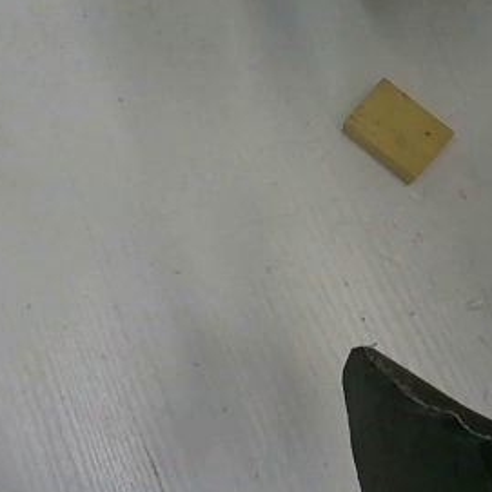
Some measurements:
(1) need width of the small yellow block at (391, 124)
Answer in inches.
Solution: 1.2 in
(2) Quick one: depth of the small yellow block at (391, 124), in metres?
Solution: 0.250 m
